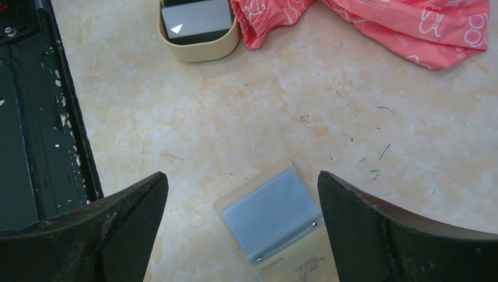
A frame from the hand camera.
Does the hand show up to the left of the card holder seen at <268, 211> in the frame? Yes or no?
Yes
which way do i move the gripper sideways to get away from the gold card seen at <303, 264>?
Left
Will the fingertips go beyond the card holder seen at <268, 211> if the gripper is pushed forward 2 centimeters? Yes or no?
No
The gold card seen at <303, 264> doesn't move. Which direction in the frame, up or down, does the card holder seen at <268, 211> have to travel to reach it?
Down
